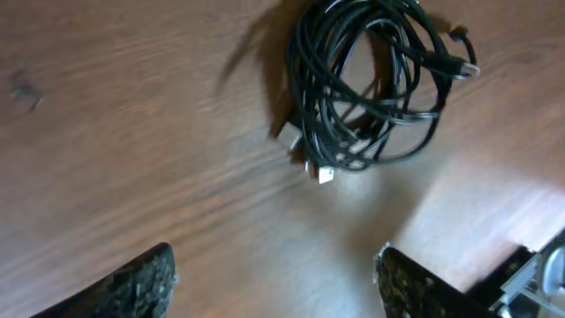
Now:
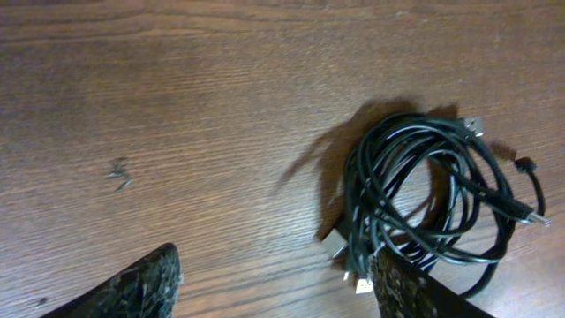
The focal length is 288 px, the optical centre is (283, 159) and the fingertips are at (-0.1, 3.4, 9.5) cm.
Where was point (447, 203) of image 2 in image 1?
[392, 83]
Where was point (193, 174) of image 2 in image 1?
[120, 82]
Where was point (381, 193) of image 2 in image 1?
[327, 70]
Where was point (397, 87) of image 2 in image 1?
out of view
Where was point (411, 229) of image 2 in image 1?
[363, 100]
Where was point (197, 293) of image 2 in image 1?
[160, 211]
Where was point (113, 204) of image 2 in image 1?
[31, 128]
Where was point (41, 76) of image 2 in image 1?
out of view
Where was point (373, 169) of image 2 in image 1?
[315, 47]
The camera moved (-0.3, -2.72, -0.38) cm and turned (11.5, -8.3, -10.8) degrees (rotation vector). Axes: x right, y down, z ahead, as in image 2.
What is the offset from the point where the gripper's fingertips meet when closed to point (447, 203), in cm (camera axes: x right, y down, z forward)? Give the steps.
Same point in image 1: (392, 83)
Lens distortion: small
With the camera's turn undone = (392, 83) rotated by (-11.5, 8.3, 10.8) degrees = (447, 166)
Disparity in y = 166 - 203 = -37 px
Pixels from centre = 166 - 159 = 7 px
Depth = (focal length × move down - pixels from centre × move ahead) / disparity = (288 × (-2.72) - 7 × (-0.38)) / (-37) = (-783.36 - (-2.66)) / (-37) = -780.7 / (-37) = 21.1 cm
Right of the camera = (x - centre x) × depth / focal length = (447 - 283) × 21.1 / 288 = 12.0 cm
Down from the camera = (y - centre y) × depth / focal length = (203 - 159) × 21.1 / 288 = 3.2 cm
Offset = (right, down, depth) - fingertips = (12.0, 3.2, 21.1) - (-0.1, 3.4, 9.5) = (12.1, -0.2, 11.6) cm
Would closing now pinch that exact spot? no
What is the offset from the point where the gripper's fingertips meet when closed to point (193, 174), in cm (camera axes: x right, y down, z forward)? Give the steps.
Same point in image 1: (120, 82)
Lens distortion: small
With the camera's turn undone = (120, 82) rotated by (-11.5, 8.3, 10.8) degrees = (186, 122)
Disparity in y = 122 - 174 = -52 px
Pixels from centre = 122 - 159 = -37 px
Depth = (focal length × move down - pixels from centre × move ahead) / disparity = (288 × (-2.72) - (-37) × (-0.38)) / (-52) = (-783.36 - 14.06) / (-52) = -797.42 / (-52) = 15.3 cm
Right of the camera = (x - centre x) × depth / focal length = (193 - 283) × 15.3 / 288 = -4.8 cm
Down from the camera = (y - centre y) × depth / focal length = (174 - 159) × 15.3 / 288 = 0.8 cm
Offset = (right, down, depth) - fingertips = (-4.8, 0.8, 15.3) - (-0.1, 3.4, 9.5) = (-4.7, -2.6, 5.8) cm
Would closing now pinch that exact spot? no
